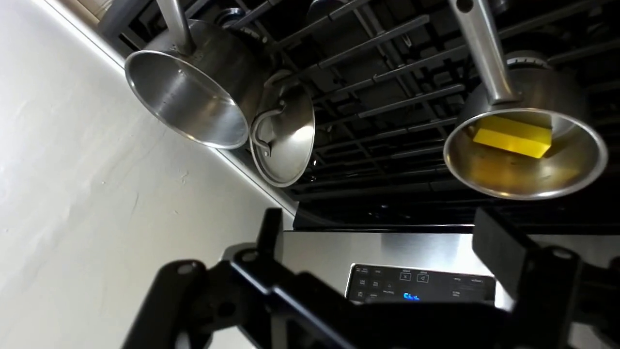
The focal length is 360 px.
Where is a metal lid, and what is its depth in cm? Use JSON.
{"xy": [283, 125], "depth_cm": 56.4}
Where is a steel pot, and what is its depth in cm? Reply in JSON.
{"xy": [207, 59], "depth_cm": 44.7}
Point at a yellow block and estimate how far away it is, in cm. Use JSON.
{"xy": [509, 134], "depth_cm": 42.7}
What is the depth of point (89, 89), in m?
0.67
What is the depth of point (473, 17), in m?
0.28
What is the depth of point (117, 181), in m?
0.69
